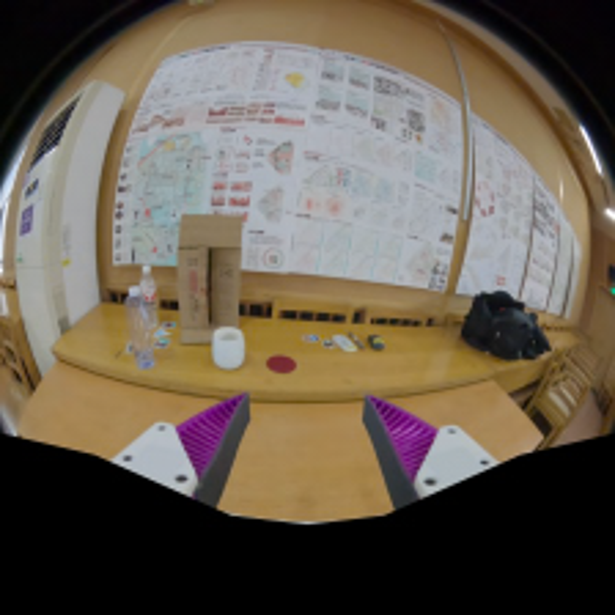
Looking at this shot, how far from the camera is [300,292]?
1.039 metres

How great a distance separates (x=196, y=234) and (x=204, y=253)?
0.070 m

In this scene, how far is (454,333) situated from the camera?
1.127m

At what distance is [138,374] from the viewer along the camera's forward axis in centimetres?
52.3

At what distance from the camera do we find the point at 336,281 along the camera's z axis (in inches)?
41.04

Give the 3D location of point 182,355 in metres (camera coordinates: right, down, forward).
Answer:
(-0.384, 0.150, 0.655)

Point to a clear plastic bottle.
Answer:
(144, 325)

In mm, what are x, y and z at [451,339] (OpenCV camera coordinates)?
(729, 165, 1055)

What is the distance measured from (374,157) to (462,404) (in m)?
1.020

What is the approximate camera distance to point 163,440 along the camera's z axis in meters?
0.079

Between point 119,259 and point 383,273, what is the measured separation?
48.29 inches

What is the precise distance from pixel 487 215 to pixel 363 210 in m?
0.809

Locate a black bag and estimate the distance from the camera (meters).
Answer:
[506, 328], 0.809 meters

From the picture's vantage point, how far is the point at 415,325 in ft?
3.871

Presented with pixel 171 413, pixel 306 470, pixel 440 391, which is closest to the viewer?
pixel 306 470

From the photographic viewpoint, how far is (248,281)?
0.985 metres

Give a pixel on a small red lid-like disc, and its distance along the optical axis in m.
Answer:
(284,363), 0.715 m

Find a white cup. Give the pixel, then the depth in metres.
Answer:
(229,347), 0.603 metres

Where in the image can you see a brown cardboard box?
(210,284)

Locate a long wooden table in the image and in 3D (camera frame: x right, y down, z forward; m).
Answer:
(385, 358), at (0.281, 0.186, 0.822)

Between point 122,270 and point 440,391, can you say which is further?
point 122,270

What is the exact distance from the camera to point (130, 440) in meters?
0.361

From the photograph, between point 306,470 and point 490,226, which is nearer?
point 306,470
